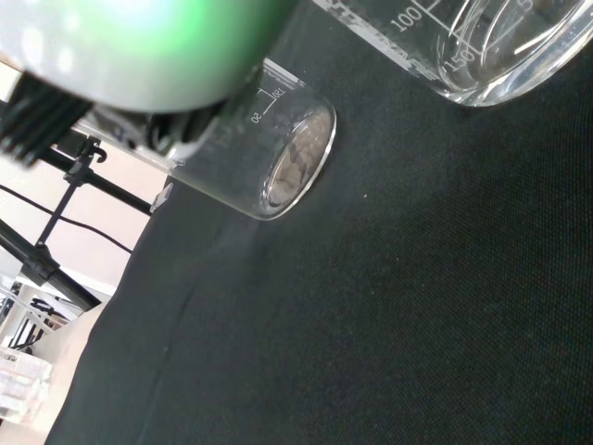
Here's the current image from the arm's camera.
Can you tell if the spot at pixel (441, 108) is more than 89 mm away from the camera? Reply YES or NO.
YES
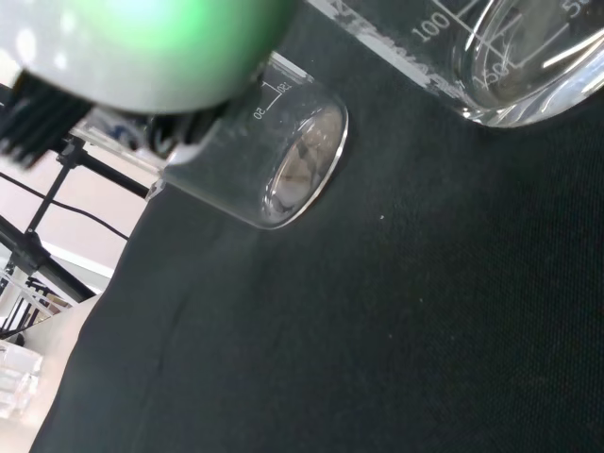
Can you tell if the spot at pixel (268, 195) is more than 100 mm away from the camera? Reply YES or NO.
YES
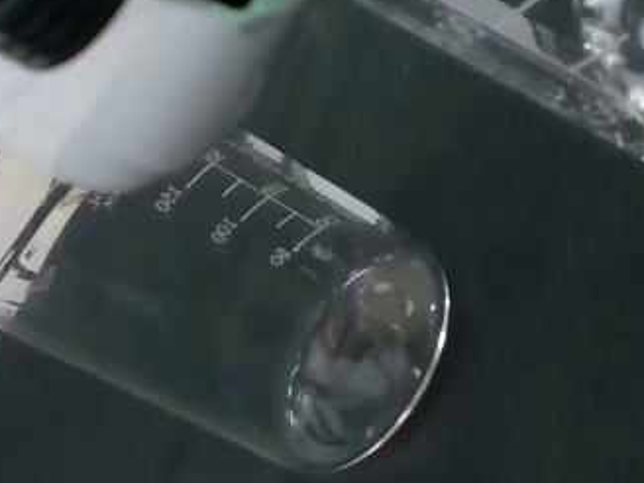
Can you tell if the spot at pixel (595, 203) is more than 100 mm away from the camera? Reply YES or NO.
YES
